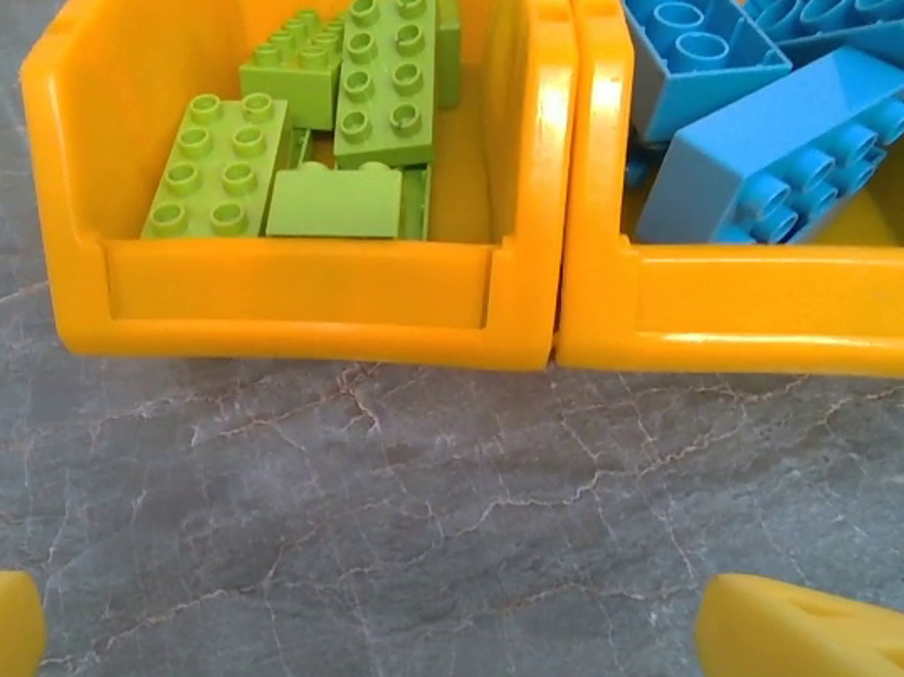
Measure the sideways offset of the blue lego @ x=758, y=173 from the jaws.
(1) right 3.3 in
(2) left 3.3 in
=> 1
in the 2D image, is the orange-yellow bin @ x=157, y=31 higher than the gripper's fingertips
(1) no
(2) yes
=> 2
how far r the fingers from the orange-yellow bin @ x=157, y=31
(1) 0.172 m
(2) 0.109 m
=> 1
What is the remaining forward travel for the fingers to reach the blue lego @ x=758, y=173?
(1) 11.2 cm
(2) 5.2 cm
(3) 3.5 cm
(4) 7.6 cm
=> 4
